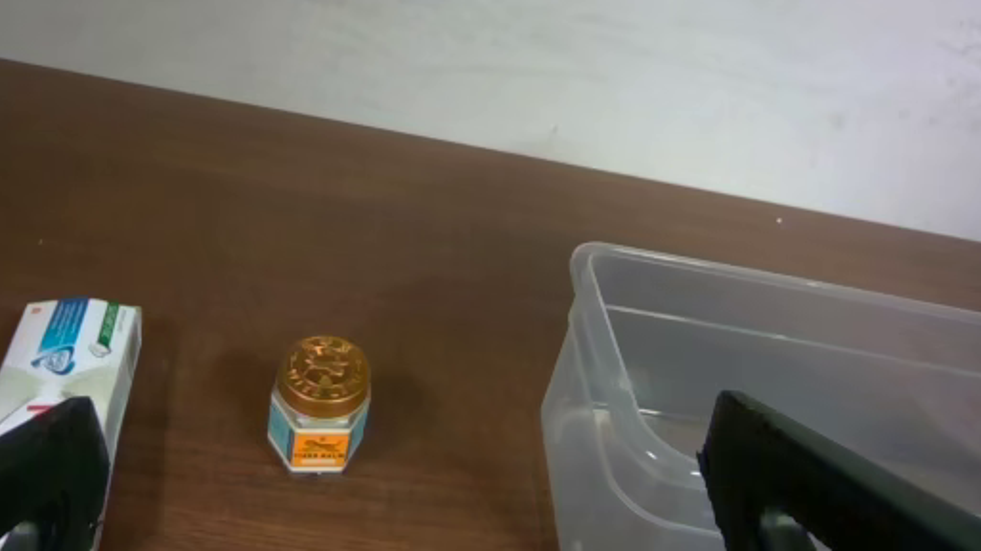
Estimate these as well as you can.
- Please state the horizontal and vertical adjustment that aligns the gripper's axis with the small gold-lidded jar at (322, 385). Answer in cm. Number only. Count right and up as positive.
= -3.7, -10.6
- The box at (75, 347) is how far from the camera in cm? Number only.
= 27.3
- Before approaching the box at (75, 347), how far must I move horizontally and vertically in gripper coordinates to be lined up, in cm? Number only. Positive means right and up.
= -14.9, -10.3
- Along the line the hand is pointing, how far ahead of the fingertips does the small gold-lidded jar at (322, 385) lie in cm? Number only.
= 12.7
